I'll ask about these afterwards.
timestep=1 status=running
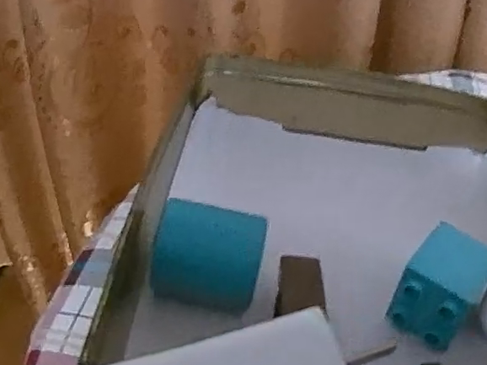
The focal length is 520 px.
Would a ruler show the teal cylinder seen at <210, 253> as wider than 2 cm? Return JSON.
{"result": true}

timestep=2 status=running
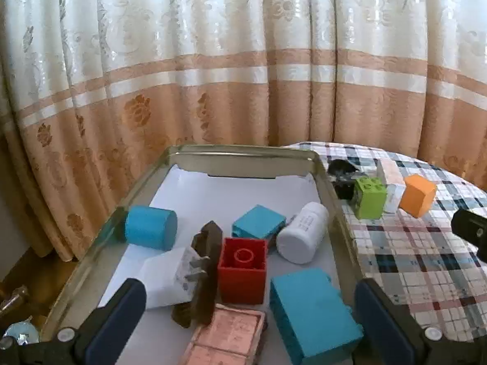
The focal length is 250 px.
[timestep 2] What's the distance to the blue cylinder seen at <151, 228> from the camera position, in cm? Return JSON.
{"result_cm": 20.3}

